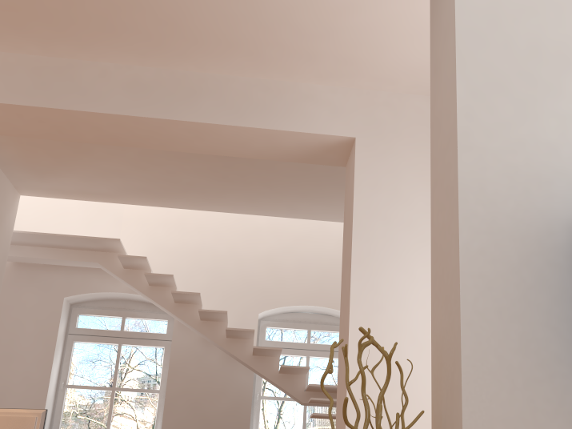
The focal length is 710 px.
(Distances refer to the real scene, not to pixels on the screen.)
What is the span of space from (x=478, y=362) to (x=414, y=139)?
3.21 m

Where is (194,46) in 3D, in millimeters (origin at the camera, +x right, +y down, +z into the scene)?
(-611, -1133, 4884)

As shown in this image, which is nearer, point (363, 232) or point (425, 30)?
point (425, 30)

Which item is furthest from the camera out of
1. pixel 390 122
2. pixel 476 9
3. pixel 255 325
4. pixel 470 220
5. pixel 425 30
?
pixel 255 325

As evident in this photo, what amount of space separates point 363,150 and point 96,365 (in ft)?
22.1

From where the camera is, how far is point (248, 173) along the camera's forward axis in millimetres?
6738

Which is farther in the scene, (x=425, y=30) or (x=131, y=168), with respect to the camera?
(x=131, y=168)

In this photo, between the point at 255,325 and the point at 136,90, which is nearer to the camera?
the point at 136,90

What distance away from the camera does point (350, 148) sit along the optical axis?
5241 mm

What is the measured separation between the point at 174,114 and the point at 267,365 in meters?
3.59

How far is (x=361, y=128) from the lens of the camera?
5106 mm

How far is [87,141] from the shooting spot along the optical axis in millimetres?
5440

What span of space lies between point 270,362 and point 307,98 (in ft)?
11.7

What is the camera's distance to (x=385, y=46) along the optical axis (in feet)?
15.5

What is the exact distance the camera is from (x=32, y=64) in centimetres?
512

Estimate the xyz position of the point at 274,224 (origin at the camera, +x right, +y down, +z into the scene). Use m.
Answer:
(-0.15, 0.13, 9.01)

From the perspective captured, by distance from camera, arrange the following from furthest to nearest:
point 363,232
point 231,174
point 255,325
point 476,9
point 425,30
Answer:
point 255,325 > point 231,174 > point 363,232 > point 425,30 > point 476,9

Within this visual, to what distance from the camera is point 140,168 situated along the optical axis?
681 centimetres

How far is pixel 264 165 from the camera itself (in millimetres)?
6548

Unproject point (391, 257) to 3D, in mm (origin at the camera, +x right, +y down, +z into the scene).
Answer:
(715, 289, 4762)

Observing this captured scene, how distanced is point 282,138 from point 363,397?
10.7 ft

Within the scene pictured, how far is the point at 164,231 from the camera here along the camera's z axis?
8.89 meters

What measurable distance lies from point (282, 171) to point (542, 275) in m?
4.59
